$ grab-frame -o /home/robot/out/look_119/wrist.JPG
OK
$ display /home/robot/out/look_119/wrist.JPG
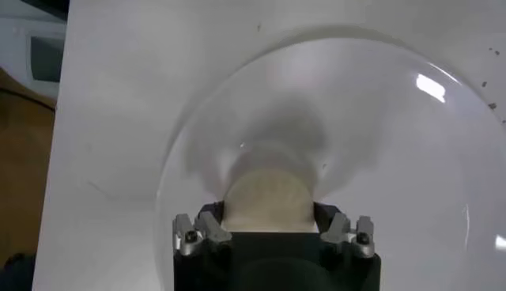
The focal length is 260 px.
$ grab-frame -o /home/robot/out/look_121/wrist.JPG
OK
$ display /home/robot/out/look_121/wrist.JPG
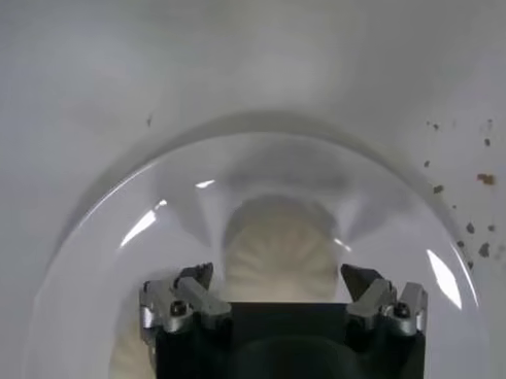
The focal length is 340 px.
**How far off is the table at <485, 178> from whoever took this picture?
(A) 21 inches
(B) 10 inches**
B

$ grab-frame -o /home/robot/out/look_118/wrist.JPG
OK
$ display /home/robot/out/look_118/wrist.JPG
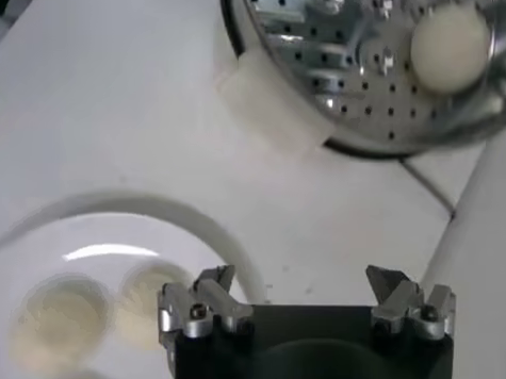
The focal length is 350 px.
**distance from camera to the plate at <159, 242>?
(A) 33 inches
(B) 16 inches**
B

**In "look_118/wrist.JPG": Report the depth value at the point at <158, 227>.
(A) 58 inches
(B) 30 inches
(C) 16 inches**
C

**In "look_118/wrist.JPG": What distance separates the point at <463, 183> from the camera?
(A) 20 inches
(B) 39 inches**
A

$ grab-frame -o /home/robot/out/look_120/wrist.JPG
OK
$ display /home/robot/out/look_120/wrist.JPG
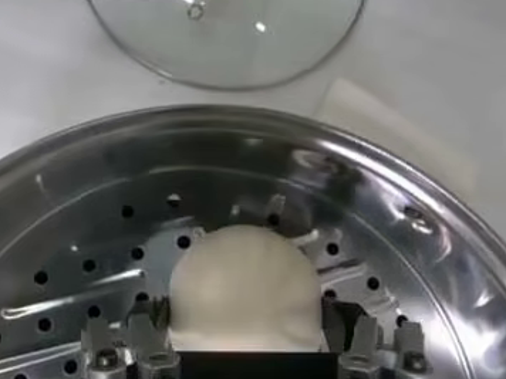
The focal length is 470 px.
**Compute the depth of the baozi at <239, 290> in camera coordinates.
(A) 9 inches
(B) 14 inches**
A

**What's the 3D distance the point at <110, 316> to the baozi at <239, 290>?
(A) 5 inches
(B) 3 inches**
B

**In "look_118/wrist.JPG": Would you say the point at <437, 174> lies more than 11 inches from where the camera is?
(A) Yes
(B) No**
A

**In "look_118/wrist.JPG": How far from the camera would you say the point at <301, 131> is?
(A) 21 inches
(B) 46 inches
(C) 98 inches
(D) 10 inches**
D

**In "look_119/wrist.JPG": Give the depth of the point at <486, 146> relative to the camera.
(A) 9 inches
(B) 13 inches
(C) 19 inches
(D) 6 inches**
A

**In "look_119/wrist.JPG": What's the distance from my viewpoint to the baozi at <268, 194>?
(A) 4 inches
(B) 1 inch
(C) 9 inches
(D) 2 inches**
C

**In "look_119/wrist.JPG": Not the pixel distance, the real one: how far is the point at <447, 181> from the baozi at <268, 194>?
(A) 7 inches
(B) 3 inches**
A

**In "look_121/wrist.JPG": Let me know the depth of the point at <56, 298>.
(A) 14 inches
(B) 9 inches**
B

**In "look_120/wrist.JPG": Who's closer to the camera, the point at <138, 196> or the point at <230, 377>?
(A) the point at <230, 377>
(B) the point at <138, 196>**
A

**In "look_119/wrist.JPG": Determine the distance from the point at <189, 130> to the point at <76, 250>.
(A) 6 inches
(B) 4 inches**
A

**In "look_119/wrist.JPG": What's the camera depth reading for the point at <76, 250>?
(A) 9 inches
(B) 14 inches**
A

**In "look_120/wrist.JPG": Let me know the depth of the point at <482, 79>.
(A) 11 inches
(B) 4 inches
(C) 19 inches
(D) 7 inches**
C

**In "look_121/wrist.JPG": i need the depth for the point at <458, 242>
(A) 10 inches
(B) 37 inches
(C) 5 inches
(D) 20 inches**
A

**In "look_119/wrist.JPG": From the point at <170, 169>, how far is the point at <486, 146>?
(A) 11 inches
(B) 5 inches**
A

